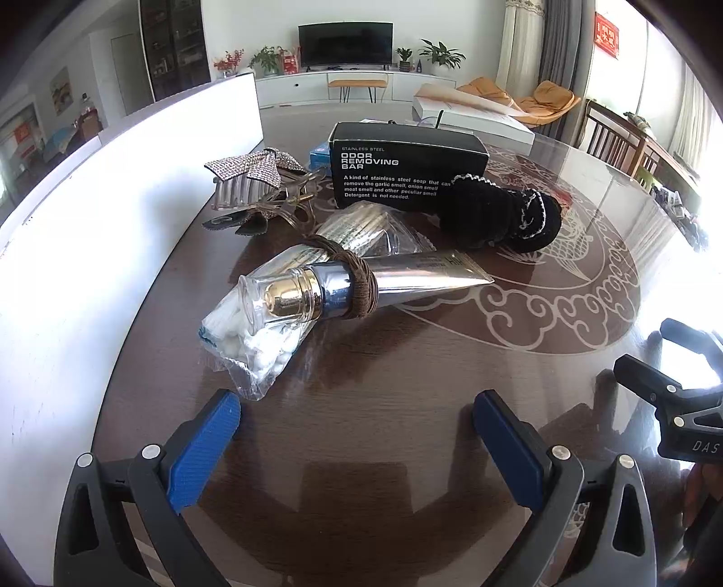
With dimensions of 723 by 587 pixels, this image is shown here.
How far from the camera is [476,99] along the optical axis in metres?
0.357

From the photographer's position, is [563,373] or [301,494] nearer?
[301,494]

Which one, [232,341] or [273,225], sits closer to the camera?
[232,341]

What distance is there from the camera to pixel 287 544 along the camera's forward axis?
0.080 meters

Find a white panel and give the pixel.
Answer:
(91,253)

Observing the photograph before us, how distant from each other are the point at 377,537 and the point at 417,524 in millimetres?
16

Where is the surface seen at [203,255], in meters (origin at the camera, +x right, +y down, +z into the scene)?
(-0.106, -0.041, 0.173)

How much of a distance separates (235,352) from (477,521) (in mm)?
119

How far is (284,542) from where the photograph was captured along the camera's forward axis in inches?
3.14

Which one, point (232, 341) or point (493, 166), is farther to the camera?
point (493, 166)

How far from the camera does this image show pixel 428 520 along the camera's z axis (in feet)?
0.280

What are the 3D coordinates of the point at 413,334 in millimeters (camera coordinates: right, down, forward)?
(29, 10, 136)

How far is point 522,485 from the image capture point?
2.43 inches

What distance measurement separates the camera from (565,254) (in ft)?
0.574

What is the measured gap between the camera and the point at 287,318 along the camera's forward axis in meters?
0.093

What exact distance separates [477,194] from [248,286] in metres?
0.128

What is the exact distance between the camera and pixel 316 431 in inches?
4.28

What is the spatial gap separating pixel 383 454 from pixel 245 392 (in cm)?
6.1
